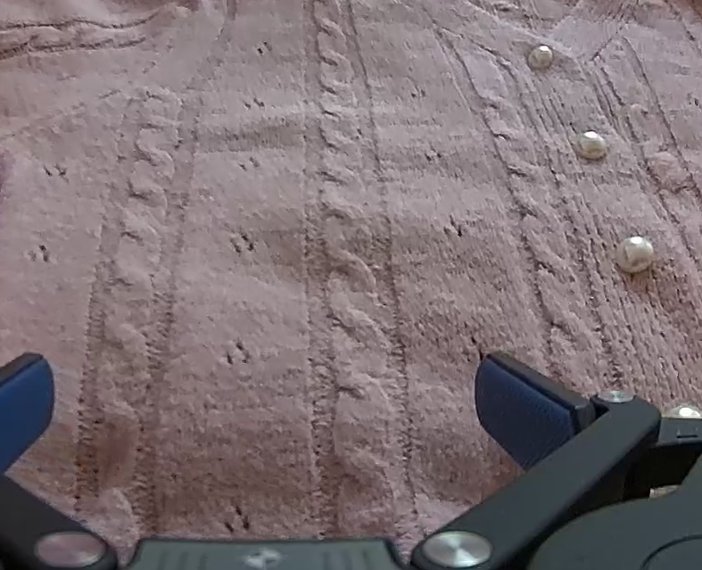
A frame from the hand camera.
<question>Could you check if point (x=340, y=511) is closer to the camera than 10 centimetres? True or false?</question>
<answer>false</answer>
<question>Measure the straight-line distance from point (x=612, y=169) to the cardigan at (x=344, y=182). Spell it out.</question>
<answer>eleven centimetres</answer>
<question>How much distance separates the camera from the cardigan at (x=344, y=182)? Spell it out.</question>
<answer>twenty-five centimetres</answer>
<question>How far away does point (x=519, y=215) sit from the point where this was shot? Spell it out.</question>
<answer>twenty-four centimetres</answer>
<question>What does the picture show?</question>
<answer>A pale pink cable-knit garment with pearl-like buttons fills the view, with a black gripper with blue pads at the bottom edge.</answer>
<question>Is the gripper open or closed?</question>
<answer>The gripper is open.</answer>
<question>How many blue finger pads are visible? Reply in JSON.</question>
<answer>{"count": 2}</answer>
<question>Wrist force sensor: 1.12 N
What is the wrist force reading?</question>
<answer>The wrist force reading is 1.12 N.</answer>
